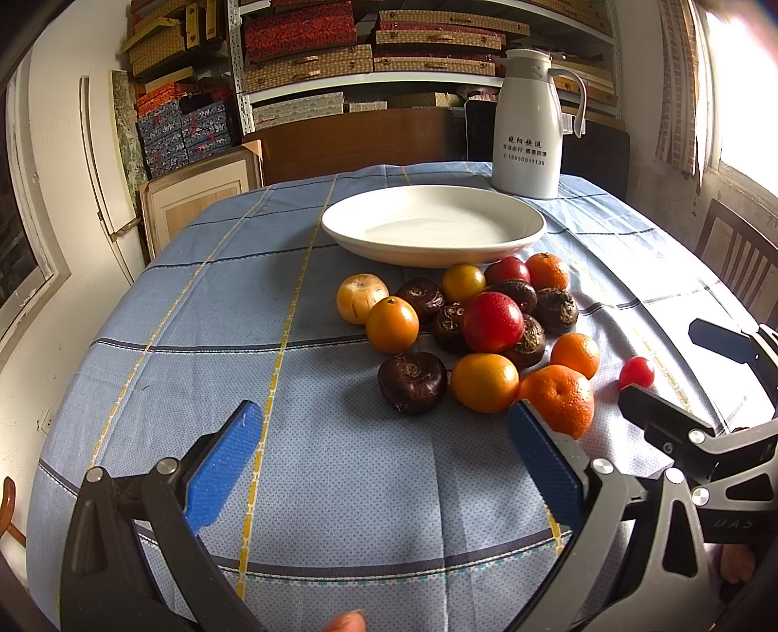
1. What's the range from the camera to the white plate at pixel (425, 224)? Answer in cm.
Around 37.0 centimeters
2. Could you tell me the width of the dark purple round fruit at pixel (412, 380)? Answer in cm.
Around 4.0 centimeters
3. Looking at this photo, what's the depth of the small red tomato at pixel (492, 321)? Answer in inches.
Around 6.6 inches
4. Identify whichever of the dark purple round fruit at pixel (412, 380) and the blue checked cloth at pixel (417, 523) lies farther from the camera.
The dark purple round fruit
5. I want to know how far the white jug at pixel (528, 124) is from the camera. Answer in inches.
Around 15.6 inches
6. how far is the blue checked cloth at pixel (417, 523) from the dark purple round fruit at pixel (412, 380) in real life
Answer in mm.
Around 80 millimeters
